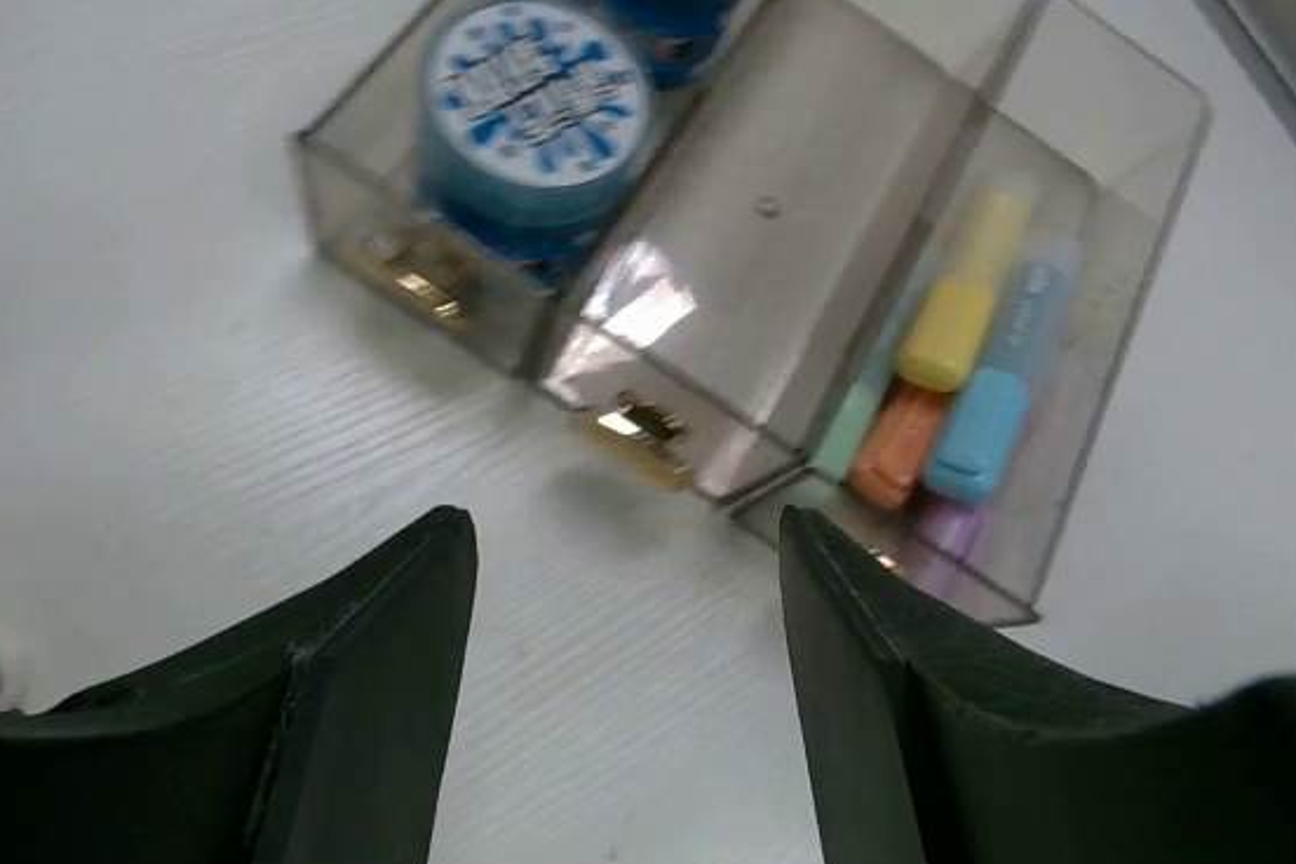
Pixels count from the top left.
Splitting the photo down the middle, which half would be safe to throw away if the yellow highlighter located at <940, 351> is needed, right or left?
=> Left
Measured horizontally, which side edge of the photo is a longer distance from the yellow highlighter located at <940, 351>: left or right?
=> Left
